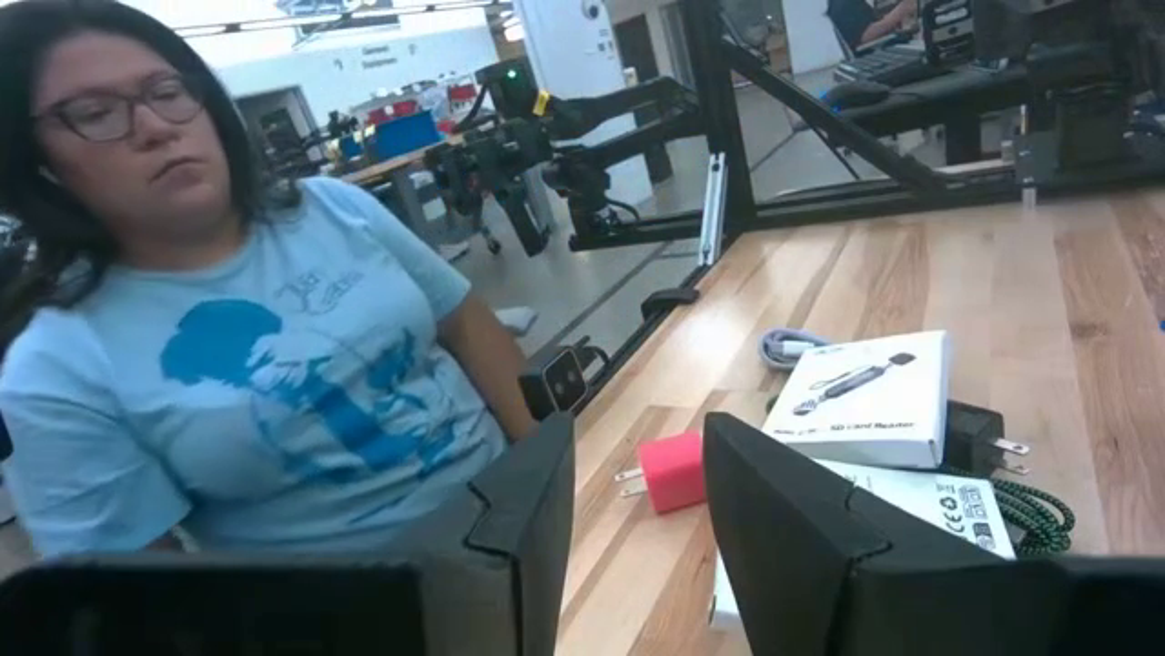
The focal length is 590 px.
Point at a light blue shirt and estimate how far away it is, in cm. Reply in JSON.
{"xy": [241, 401], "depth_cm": 47.9}
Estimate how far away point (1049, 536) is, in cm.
25.1
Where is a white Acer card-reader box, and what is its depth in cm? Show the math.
Location: (860, 410)
Edges: (783, 391), (945, 401)
Size in the image = √((945 − 783)² + (401 − 391)²) = 162 px
Physical size ≈ 8.7 cm
Distance = focal length × physical size / size in the image = 590 × 8.7 / 162 = 31.7 cm
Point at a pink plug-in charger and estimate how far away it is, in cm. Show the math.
Location: (668, 456)
Edges: (655, 442), (672, 509)
Size in the image = √((672 − 655)² + (509 − 442)²) = 69 px
Physical size ≈ 3.9 cm
Distance = focal length × physical size / size in the image = 590 × 3.9 / 69 = 33.3 cm
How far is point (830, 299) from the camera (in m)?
0.536
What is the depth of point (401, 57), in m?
3.798
